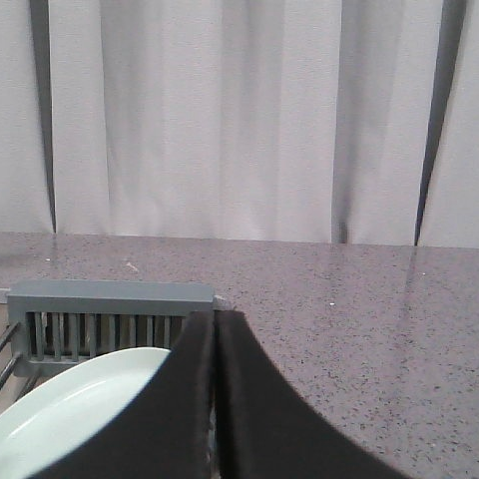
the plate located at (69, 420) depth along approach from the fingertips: 19.3 cm
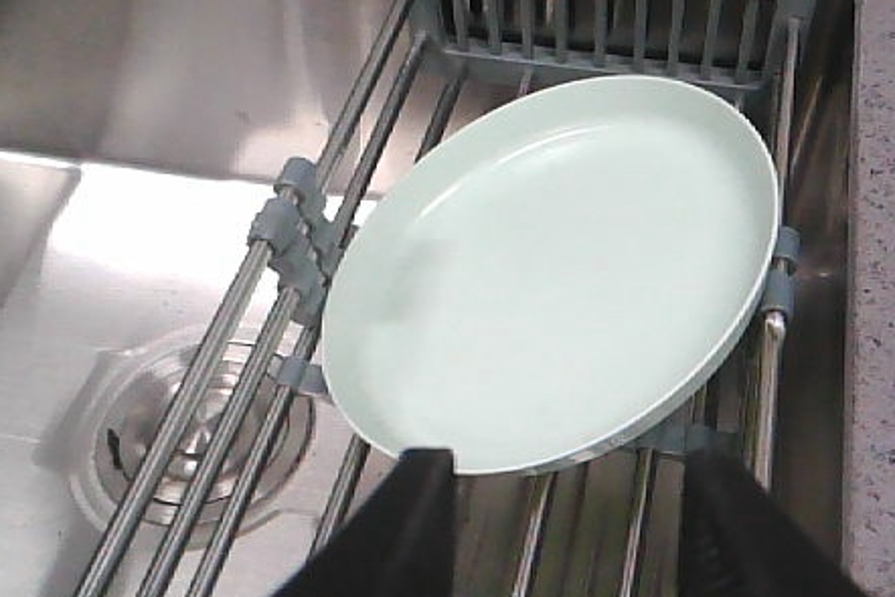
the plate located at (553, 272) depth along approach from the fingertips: 25.5 cm
